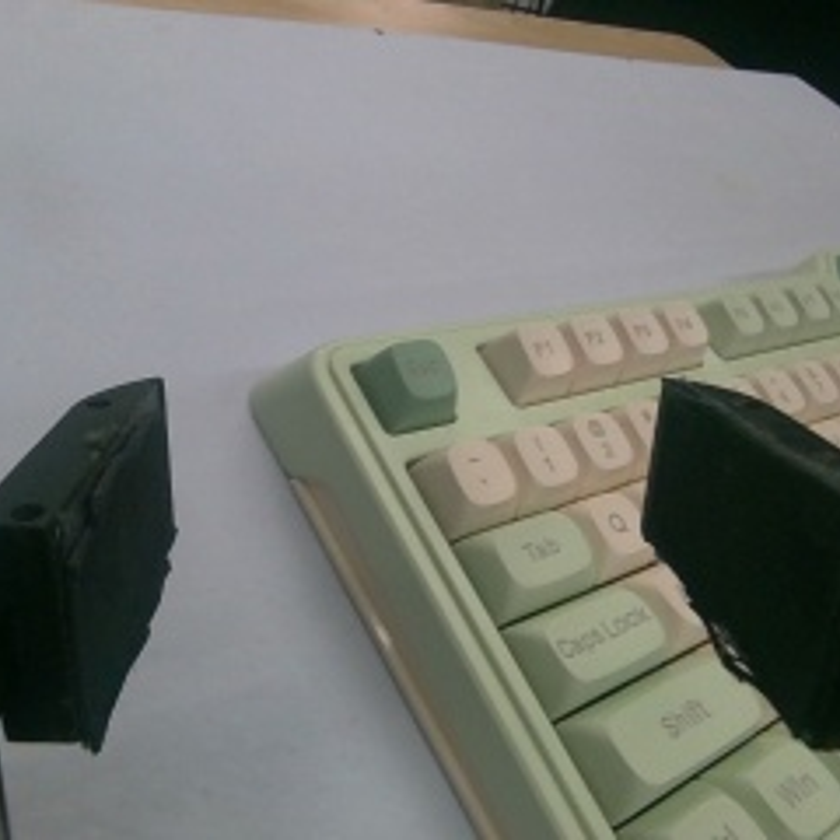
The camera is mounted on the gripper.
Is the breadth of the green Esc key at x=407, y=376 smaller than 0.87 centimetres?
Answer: No
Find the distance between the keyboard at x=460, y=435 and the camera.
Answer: Approximately 17.1 centimetres
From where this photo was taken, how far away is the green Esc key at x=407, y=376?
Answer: Approximately 16.4 centimetres
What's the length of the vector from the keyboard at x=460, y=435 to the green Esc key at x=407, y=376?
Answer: Approximately 1.9 centimetres
